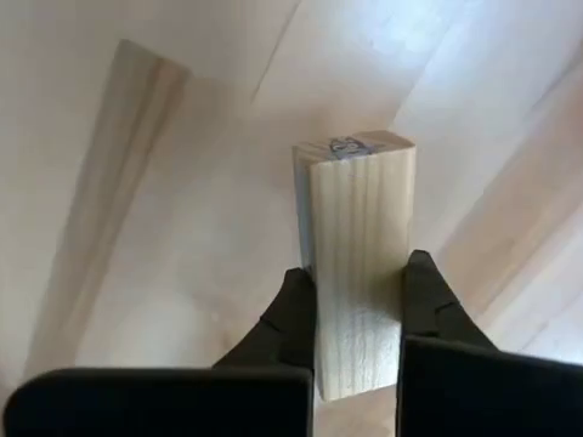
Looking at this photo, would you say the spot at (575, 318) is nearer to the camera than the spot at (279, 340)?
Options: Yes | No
No
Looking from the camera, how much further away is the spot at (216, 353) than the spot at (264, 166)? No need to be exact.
3 cm.
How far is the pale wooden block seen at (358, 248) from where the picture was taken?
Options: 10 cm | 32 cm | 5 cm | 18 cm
10 cm
